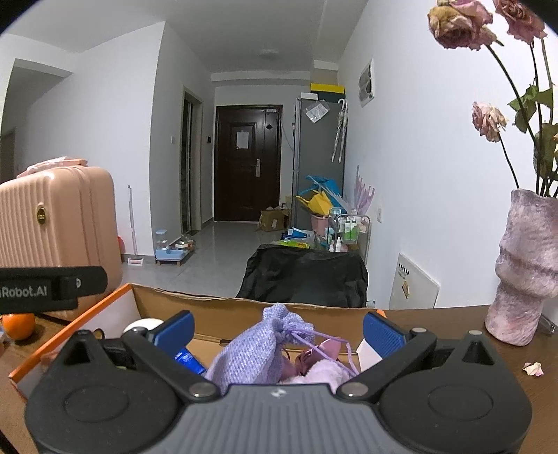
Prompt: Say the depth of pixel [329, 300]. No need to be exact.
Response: 1.03 meters

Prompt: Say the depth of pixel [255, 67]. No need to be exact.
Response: 3.42 meters

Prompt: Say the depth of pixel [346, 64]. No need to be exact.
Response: 2.25 meters

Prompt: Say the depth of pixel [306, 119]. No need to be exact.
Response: 2.49 meters

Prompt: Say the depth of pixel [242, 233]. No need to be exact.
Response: 3.87 meters

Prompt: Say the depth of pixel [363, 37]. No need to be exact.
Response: 1.57 meters

